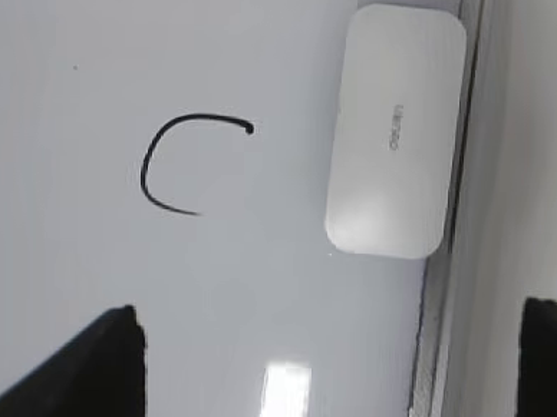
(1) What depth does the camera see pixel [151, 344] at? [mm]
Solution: 392 millimetres
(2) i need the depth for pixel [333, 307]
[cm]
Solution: 38 centimetres
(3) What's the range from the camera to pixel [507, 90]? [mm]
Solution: 377 millimetres
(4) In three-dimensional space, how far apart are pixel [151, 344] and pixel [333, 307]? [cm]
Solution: 10 centimetres
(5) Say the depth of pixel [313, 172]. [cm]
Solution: 39 centimetres
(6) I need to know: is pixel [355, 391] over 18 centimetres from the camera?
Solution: yes
